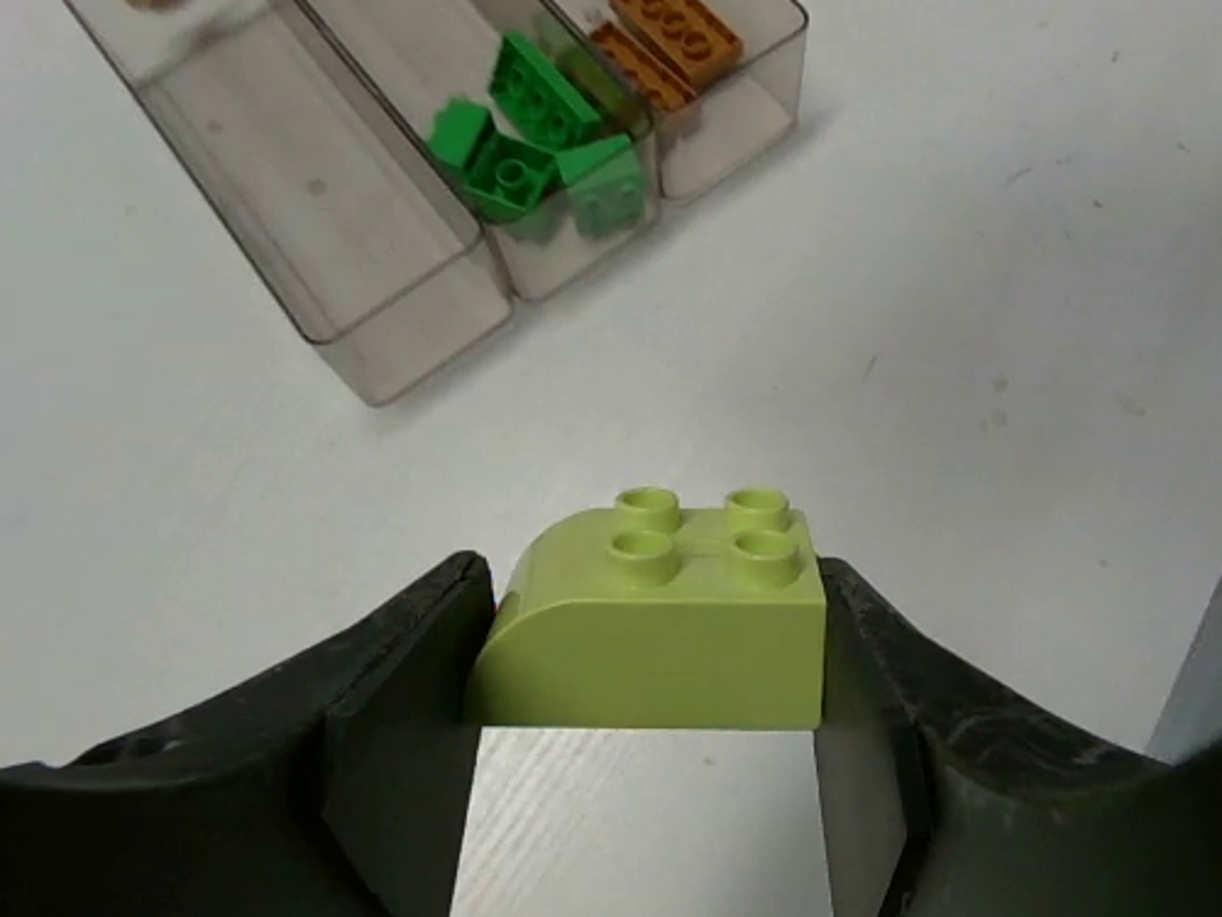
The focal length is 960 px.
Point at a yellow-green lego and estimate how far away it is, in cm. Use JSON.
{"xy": [653, 610], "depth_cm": 11.9}
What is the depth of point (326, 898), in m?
0.083
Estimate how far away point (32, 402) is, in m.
0.405
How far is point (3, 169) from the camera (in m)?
0.446
